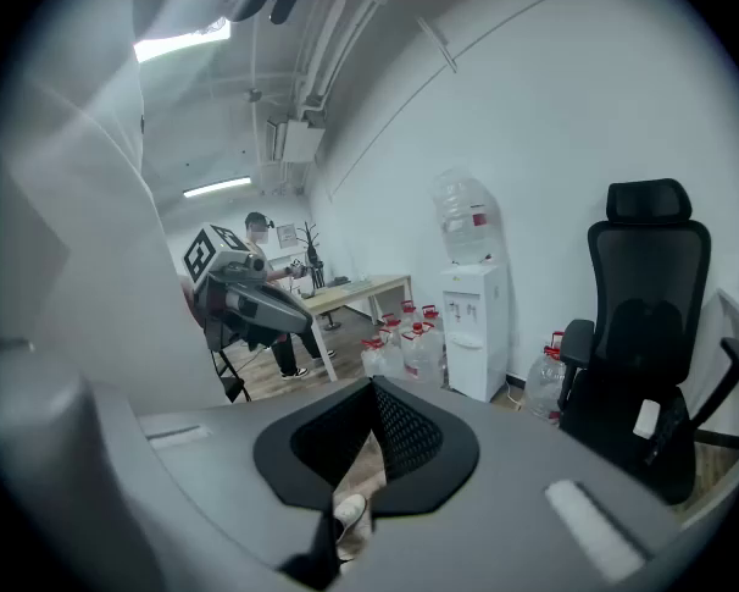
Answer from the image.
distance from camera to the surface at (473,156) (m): 0.79
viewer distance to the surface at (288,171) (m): 3.37
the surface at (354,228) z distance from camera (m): 2.38
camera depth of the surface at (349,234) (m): 2.58
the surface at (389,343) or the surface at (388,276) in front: surface at (389,343)
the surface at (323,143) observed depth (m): 2.52
